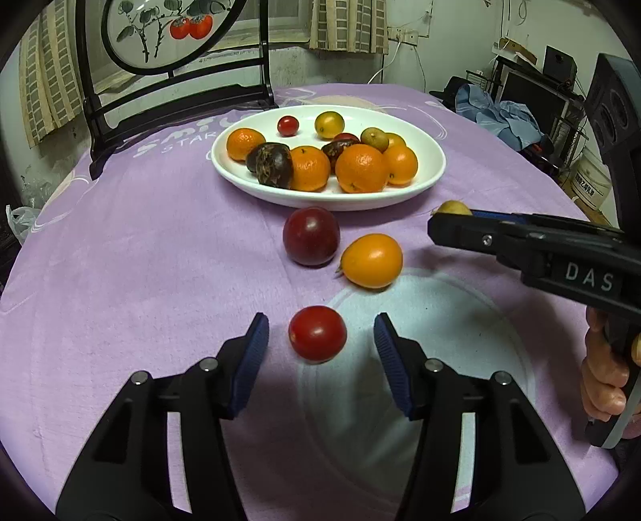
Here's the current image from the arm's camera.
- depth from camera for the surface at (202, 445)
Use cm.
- approx. 4.2 centimeters
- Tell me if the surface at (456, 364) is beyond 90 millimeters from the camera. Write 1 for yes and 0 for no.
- 1
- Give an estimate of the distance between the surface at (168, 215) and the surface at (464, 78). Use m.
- approx. 1.689 meters
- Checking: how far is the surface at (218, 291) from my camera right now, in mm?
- approx. 152 millimeters
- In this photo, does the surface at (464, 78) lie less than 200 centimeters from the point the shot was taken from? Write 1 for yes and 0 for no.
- 1
